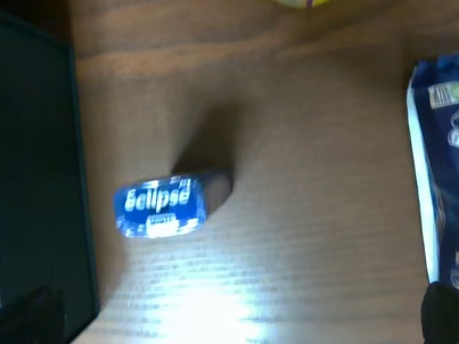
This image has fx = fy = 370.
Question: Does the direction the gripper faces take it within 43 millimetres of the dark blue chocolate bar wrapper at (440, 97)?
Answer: no

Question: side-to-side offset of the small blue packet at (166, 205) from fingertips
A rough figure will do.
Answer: About 3 centimetres left, I think.

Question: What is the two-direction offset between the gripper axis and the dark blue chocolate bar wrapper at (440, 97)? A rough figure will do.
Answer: It's 10 centimetres right and 3 centimetres up.

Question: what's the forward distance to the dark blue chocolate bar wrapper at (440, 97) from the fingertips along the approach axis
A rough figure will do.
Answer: That'd be 11 centimetres.

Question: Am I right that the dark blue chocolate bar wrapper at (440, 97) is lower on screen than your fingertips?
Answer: No.

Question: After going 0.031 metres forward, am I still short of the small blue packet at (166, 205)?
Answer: yes

